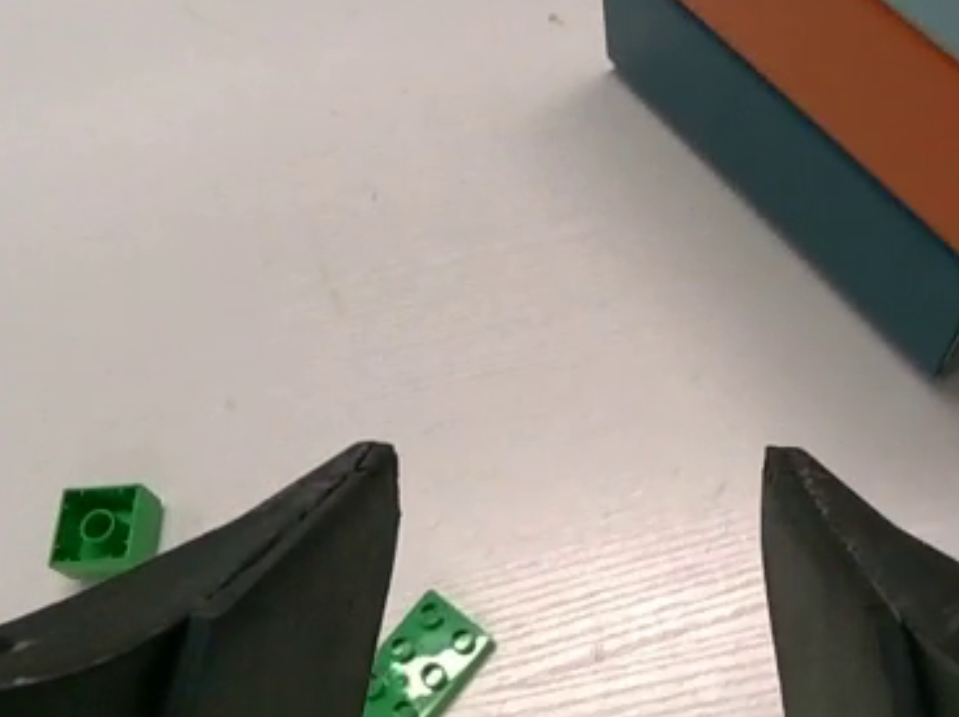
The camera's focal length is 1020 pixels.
If you scatter-plot the objects' pixel coordinates on matplotlib's default y-up axes without inverting them, which of the chest or the green brick near x=107, y=528 is plotted lower?
the chest
If a sheet were pulled sideways across the picture so it covered the green brick near x=107, y=528 before the chest, which side would it come from, left or right?
left
If the chest were shoved sideways into the green brick near x=107, y=528, which side of the chest would take the hit, right or left, as the camera sees it?
left
